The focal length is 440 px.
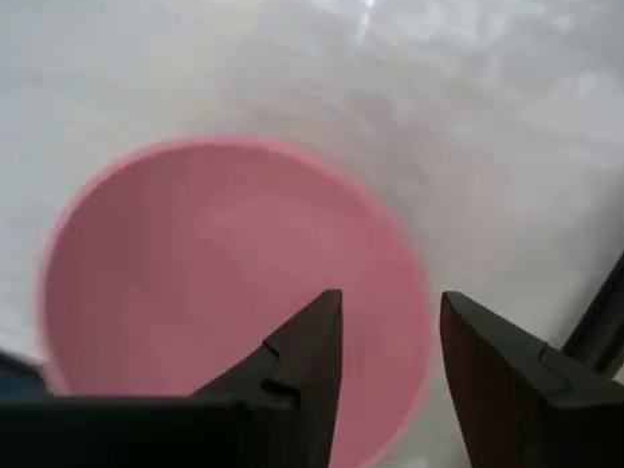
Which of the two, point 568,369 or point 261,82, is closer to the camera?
point 568,369

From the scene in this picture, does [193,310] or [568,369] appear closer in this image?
[568,369]

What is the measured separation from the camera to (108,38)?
0.699ft

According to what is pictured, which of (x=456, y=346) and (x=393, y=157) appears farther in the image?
(x=393, y=157)

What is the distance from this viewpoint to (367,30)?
19.7cm

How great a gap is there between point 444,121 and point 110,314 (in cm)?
17.0

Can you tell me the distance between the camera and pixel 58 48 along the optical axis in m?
0.217

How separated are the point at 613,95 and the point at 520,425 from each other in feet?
0.629

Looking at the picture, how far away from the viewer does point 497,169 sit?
0.206m

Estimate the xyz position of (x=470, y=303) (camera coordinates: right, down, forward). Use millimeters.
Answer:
(35, 16, 94)

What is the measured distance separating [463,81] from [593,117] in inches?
2.53

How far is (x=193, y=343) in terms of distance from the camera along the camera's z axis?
20.5 cm

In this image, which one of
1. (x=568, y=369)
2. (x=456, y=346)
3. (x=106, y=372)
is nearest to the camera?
(x=568, y=369)

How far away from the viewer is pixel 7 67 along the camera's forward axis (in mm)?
223

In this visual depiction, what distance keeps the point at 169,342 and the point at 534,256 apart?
183 mm

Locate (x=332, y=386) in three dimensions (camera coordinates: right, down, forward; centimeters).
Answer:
(0.4, 3.0, 8.5)

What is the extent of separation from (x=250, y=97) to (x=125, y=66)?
0.204 feet

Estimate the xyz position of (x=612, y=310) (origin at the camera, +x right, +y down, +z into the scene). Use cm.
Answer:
(15.3, 3.9, 20.8)

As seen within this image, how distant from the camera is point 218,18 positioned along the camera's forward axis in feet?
0.670

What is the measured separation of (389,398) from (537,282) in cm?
10.3

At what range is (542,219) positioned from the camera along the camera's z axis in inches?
8.23

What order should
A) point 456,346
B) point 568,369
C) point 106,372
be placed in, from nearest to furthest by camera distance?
point 568,369 → point 456,346 → point 106,372

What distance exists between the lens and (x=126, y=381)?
0.181m
